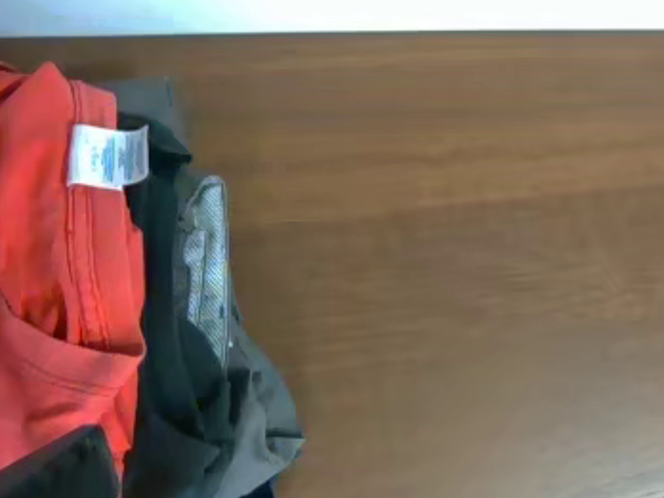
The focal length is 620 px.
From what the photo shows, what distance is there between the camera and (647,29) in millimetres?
533

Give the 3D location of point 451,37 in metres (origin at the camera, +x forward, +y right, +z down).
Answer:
(0.497, 0.098, -0.174)

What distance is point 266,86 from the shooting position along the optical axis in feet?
1.514

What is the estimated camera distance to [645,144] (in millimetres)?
503

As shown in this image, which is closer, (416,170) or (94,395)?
(94,395)

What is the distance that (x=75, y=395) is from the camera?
292 mm

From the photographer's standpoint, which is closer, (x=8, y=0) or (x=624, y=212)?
(x=8, y=0)

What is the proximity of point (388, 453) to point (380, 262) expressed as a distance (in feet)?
0.425

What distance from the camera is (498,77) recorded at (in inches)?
19.48

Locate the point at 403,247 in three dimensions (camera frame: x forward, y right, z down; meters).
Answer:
(0.448, 0.053, -0.001)

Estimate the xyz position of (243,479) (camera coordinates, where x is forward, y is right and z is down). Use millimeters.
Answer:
(353, -47, 127)

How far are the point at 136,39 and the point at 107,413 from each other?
0.274 m

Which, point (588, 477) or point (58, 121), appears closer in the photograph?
point (58, 121)

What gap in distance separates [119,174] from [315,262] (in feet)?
0.521

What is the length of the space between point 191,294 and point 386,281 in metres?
0.137

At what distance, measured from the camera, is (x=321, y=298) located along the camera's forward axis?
430 millimetres

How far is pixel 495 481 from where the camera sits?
0.417 m

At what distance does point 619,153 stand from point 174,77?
0.357 metres

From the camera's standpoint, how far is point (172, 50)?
457 mm

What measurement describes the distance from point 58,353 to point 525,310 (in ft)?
1.007

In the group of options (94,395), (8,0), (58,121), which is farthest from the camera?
(8,0)

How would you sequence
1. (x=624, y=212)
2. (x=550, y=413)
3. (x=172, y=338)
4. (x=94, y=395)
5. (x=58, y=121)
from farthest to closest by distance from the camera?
(x=624, y=212), (x=550, y=413), (x=172, y=338), (x=58, y=121), (x=94, y=395)

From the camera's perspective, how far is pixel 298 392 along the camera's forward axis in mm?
413
